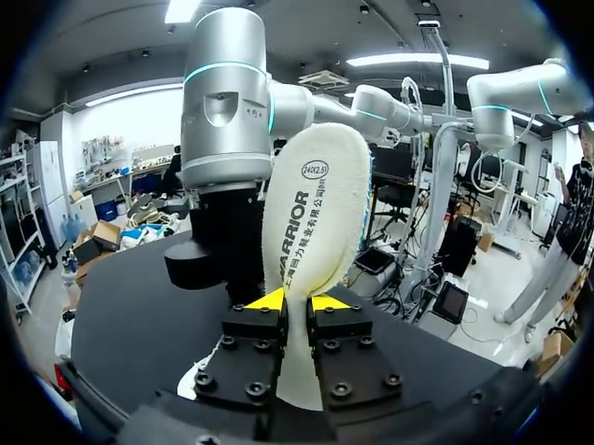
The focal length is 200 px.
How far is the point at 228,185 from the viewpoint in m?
0.168

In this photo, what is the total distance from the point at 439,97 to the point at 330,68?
2789 mm

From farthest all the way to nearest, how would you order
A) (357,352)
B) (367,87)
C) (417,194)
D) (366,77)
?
(366,77)
(417,194)
(367,87)
(357,352)

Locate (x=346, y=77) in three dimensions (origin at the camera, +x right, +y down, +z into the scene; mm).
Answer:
(1205, -3570, 3810)

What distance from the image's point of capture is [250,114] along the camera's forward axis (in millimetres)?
160

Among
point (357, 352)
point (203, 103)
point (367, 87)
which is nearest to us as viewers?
point (357, 352)

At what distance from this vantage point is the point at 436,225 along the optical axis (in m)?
0.828

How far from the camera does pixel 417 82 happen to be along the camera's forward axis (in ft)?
10.295

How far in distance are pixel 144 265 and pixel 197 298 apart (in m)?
0.259

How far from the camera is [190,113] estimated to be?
144 millimetres

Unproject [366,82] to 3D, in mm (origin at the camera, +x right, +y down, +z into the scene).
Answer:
(1836, -3701, 4025)

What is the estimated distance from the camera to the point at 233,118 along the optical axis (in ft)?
0.490

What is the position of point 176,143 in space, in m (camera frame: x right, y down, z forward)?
(-2.769, -1.811, 3.674)

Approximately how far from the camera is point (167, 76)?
9.008 feet

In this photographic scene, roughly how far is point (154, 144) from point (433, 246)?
16.521ft

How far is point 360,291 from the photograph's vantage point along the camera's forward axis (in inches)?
45.42

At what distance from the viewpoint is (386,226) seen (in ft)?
7.377

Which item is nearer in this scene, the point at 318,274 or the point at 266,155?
the point at 318,274

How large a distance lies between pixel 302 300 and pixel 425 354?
32.2cm

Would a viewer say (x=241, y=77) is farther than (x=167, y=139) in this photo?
No

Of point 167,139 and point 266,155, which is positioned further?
point 167,139

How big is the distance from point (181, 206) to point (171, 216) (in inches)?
5.50

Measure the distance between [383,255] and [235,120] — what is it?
1.281 meters
